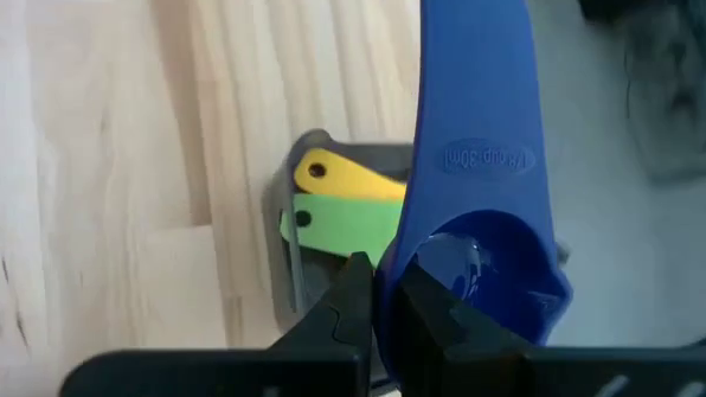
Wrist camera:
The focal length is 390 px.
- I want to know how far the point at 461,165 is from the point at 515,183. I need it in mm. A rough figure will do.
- 16 millimetres
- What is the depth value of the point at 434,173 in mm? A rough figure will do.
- 93 millimetres
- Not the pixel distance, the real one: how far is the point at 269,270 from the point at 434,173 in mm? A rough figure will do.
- 196 millimetres
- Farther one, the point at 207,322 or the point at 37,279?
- the point at 207,322
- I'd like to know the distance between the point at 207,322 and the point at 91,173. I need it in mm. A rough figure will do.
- 114 millimetres
